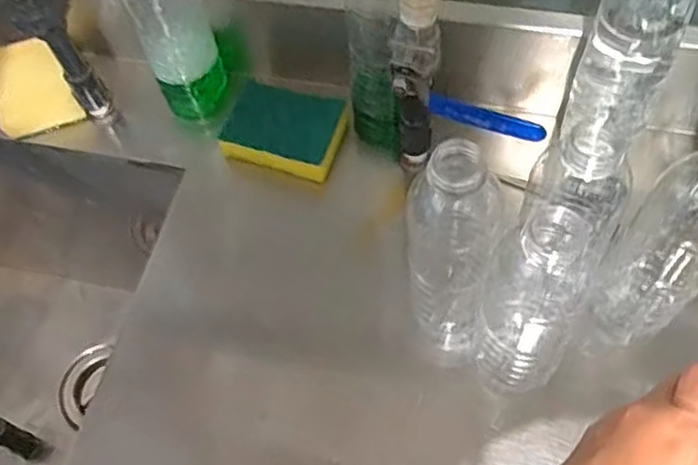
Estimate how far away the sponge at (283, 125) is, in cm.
63.0
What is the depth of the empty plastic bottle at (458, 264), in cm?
46.5
